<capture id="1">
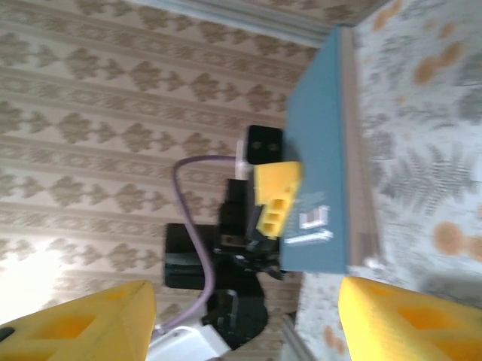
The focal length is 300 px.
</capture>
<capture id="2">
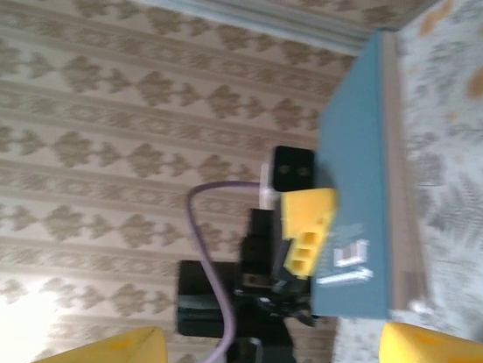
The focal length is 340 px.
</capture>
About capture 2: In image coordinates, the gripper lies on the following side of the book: left.
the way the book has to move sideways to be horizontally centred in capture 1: left.
